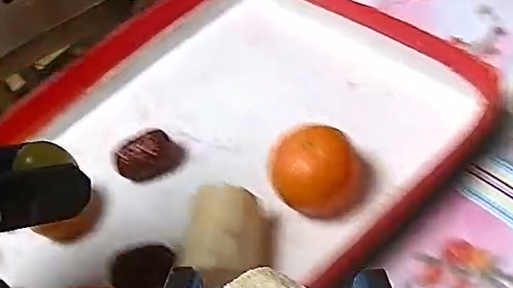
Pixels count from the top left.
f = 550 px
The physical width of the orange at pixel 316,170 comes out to 4 centimetres.
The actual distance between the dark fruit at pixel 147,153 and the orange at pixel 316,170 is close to 9 centimetres.
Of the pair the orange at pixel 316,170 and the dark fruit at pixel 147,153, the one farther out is the dark fruit.
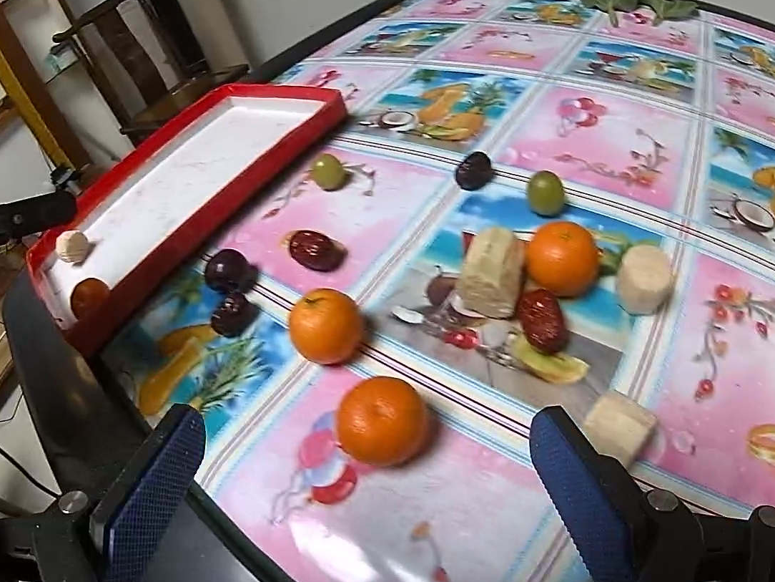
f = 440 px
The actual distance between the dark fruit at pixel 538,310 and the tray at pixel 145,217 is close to 34 centimetres.
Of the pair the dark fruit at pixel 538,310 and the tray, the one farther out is the tray.
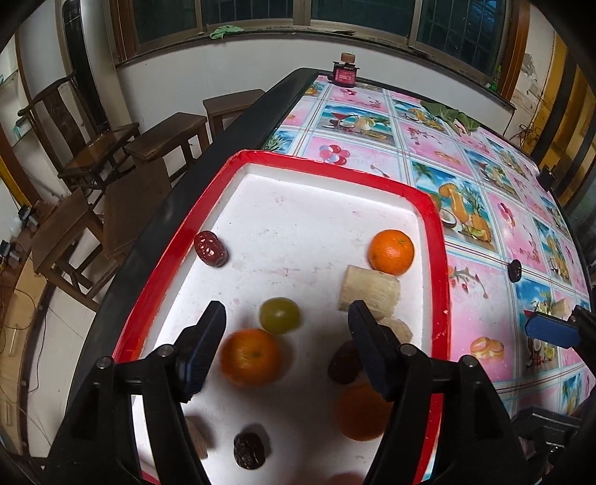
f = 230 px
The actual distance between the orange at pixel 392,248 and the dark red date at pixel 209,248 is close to 13 centimetres.
